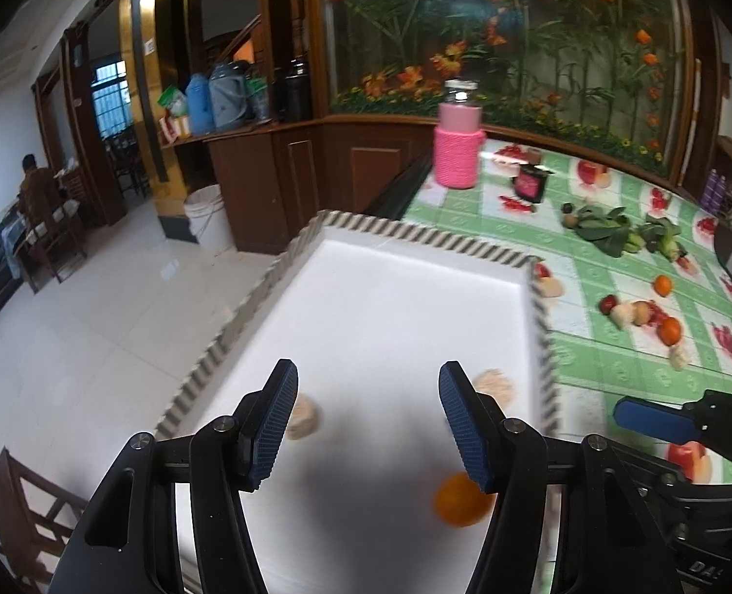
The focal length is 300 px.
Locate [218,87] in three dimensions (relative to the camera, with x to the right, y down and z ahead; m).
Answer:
(-0.687, -0.973, 1.016)

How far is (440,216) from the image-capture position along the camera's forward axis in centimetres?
39.6

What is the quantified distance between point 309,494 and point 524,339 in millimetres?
205

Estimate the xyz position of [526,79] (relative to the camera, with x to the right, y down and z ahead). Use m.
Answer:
(0.692, -0.935, 0.900)

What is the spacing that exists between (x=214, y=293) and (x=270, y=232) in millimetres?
446

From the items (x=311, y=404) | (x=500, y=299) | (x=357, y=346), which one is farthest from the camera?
(x=500, y=299)

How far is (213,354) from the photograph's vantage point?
172mm

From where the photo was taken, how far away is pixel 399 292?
0.268 meters

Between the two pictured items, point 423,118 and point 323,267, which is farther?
point 423,118

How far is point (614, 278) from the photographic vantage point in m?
0.289

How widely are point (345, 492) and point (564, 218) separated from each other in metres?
0.455

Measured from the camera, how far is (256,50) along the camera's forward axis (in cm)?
108.6

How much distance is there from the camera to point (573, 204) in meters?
0.409

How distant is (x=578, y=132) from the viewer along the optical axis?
0.929m

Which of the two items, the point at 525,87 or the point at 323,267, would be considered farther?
the point at 525,87

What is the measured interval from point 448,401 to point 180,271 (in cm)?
190.4

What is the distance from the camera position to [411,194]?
17.07 inches

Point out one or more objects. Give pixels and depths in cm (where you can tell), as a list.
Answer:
- dark wooden counter (292, 172): 132.7 cm
- glossy white floor (94, 328)
